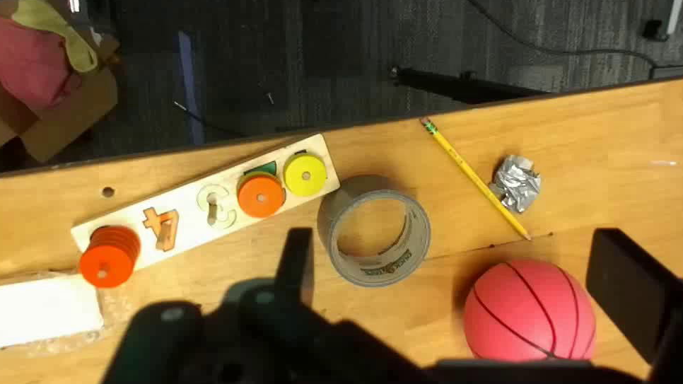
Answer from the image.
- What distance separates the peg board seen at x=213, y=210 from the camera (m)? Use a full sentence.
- In this image, the depth of the peg board seen at x=213, y=210 is roughly 0.429 metres.
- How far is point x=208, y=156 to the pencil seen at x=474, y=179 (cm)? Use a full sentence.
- The segment joining point x=208, y=156 and the pencil seen at x=474, y=179 has a length of 24.1 centimetres.
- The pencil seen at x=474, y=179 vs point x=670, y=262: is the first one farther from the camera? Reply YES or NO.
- NO
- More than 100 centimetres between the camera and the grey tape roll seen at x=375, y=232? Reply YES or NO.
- NO
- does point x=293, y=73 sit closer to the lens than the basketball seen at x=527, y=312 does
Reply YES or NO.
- NO
